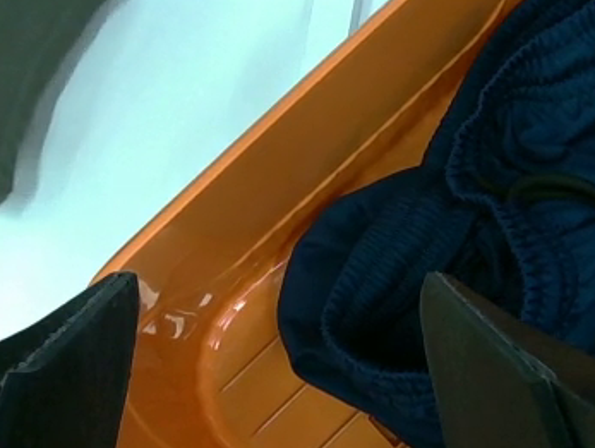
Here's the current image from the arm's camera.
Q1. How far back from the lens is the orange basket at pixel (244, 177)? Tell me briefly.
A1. 300 mm from the camera.

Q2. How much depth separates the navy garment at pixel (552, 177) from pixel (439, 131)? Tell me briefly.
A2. by 57 mm

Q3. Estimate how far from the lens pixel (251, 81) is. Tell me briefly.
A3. It's 465 mm away.

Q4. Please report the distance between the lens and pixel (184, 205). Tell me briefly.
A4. Around 279 mm.

